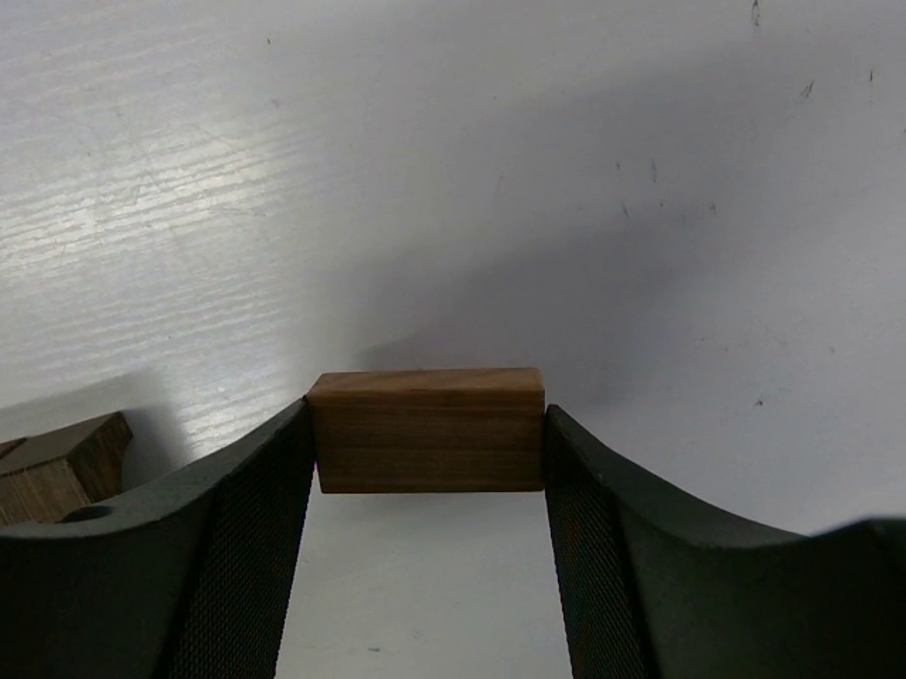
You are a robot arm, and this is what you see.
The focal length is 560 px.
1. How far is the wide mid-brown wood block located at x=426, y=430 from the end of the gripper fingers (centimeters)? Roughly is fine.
1 centimeter
